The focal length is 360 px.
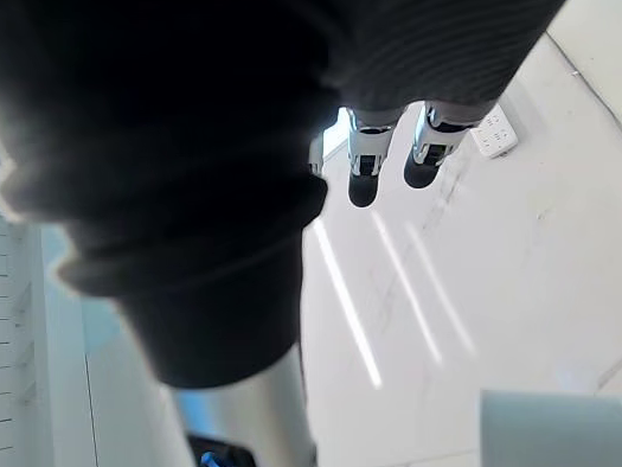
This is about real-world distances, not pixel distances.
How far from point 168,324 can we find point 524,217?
86.6 cm

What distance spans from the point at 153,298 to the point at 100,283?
0.035 ft

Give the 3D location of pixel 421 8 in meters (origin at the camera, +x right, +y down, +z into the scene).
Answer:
(0.023, -0.047, 0.079)

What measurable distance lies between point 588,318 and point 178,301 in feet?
2.861

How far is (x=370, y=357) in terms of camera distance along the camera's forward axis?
0.957 metres

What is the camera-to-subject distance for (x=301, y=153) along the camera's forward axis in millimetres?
69

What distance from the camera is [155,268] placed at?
0.060 metres

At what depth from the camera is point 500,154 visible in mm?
824

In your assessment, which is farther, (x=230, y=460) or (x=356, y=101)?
(x=356, y=101)

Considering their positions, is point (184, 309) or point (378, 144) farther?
point (378, 144)

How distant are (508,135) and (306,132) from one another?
87.7 centimetres

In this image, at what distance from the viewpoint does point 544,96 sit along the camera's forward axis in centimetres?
78.7

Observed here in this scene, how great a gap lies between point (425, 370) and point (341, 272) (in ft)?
1.074

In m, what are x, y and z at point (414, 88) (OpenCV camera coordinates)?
(0.028, -0.040, 0.105)

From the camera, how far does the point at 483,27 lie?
84 mm

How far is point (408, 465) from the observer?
876 mm

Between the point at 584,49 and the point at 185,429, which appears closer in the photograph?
the point at 185,429

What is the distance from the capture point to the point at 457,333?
84.2 cm

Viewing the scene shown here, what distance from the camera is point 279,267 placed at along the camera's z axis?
0.207 feet

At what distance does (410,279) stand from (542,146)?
388 millimetres

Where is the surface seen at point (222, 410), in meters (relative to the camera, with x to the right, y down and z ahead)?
(-0.017, 0.035, 0.067)

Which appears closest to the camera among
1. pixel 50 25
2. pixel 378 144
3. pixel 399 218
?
pixel 50 25

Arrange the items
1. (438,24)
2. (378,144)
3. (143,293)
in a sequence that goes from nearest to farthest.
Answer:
(143,293)
(438,24)
(378,144)
